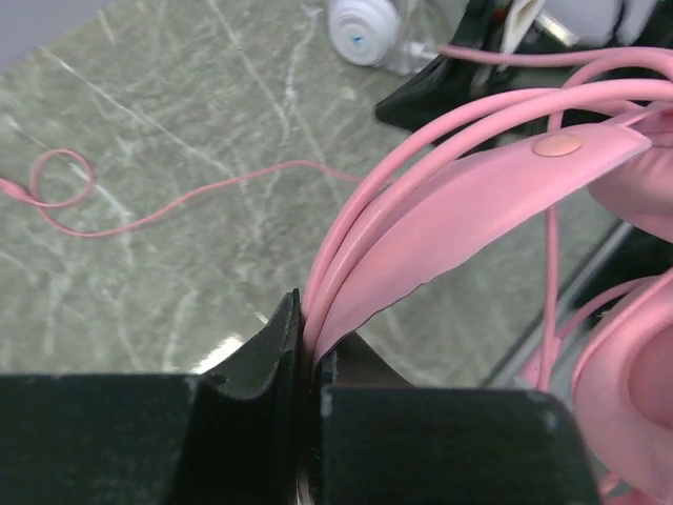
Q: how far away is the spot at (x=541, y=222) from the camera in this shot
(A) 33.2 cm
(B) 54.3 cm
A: (B)
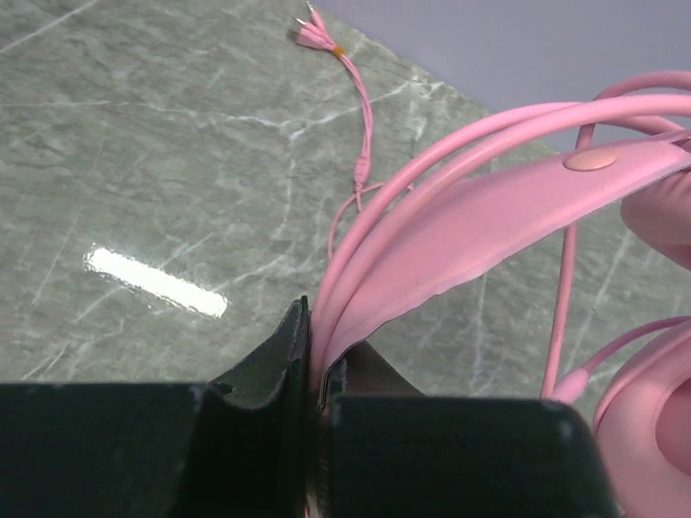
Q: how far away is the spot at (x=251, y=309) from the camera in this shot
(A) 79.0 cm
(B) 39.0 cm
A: (B)
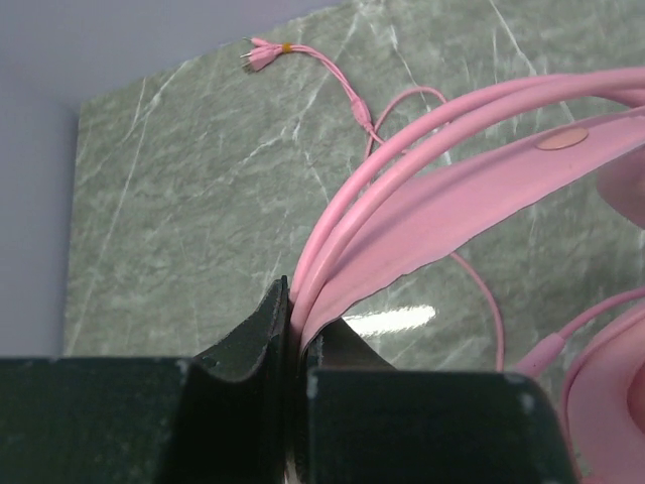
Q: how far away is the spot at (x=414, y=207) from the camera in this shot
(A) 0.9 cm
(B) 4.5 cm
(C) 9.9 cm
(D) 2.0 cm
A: (C)
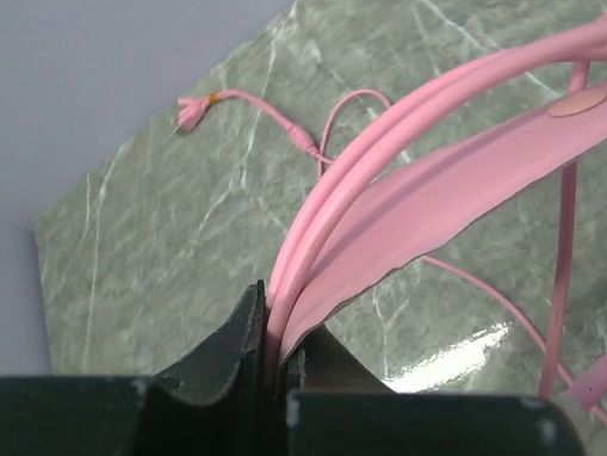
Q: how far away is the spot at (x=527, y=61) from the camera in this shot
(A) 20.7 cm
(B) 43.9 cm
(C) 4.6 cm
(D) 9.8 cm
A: (D)
